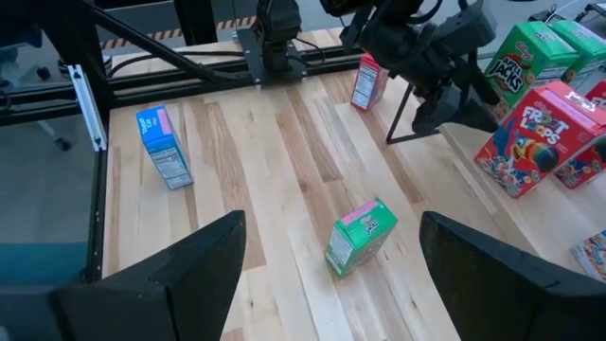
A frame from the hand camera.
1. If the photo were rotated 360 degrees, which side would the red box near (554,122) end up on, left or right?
Right
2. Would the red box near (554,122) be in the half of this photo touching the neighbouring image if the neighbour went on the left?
No
